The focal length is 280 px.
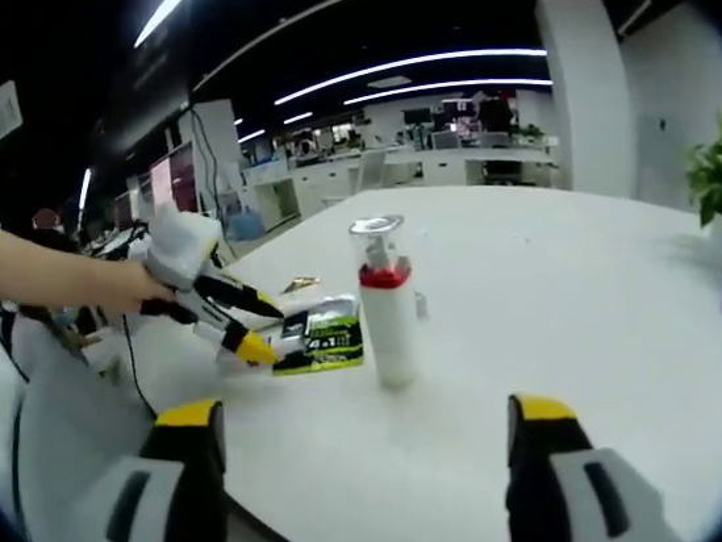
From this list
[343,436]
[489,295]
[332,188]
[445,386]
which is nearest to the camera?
[343,436]

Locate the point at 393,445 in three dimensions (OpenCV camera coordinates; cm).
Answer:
(2.8, 15.0, 20.2)

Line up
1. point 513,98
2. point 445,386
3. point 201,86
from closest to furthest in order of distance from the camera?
point 445,386 → point 201,86 → point 513,98

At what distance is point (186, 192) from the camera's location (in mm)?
657

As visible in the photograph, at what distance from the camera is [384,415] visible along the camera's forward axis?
0.765 ft

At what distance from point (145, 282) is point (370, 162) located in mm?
1982

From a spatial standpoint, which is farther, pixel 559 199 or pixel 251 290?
pixel 559 199

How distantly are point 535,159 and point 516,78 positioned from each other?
3.63 metres

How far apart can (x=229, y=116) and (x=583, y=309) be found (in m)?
5.42

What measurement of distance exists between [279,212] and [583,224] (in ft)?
12.50

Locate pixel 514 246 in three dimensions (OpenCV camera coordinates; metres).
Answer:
(0.305, -0.050, 0.486)

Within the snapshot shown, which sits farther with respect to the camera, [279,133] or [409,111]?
[279,133]

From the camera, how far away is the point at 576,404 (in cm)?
17.7

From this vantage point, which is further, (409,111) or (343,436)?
(409,111)

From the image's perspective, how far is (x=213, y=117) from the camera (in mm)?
3788

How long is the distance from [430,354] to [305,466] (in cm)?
17.9

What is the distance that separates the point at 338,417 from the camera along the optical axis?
23.9cm

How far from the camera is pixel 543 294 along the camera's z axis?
1.108 ft

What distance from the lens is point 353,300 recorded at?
427mm

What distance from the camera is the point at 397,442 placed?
204mm

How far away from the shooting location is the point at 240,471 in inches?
7.41

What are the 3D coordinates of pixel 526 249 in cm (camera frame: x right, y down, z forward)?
(32.2, -4.4, 46.8)

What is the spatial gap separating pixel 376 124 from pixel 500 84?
2.70 m
